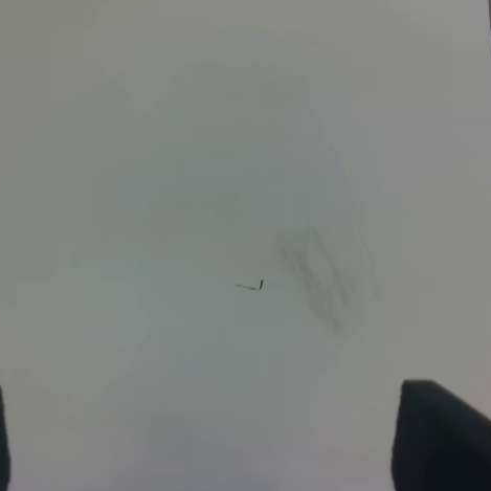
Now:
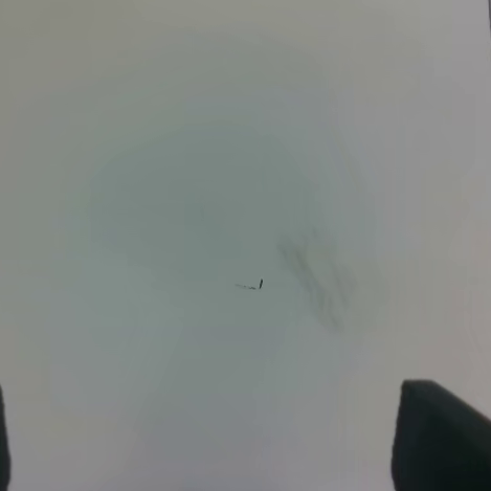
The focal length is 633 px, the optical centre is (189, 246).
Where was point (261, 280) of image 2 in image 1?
[261, 280]
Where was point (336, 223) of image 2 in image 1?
[336, 224]
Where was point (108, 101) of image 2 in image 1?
[108, 101]
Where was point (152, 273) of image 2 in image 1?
[152, 274]
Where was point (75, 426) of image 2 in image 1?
[76, 427]
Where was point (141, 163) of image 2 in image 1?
[141, 164]
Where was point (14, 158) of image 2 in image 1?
[14, 159]
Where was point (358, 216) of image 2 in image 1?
[358, 217]
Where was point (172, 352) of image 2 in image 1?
[172, 353]
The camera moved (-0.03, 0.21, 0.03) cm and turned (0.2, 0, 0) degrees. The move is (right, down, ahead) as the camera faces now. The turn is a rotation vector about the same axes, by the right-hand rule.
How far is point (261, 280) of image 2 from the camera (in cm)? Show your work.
Same point in image 1: (261, 280)
Lens distortion: small
Corrected for the turn = (261, 280) rotated by (-0.2, 0, 0) degrees = (261, 282)
Shift in y = 282 − 280 = 2 px, too small to triangulate
Estimated depth ≈ 43.2 cm
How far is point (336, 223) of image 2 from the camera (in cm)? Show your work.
Same point in image 1: (336, 224)
Lens distortion: small
Corrected for the turn = (336, 224) rotated by (-0.2, 0, 0) degrees = (336, 226)
Shift in y = 226 − 223 = 3 px, too small to triangulate
Estimated depth ≈ 45.8 cm
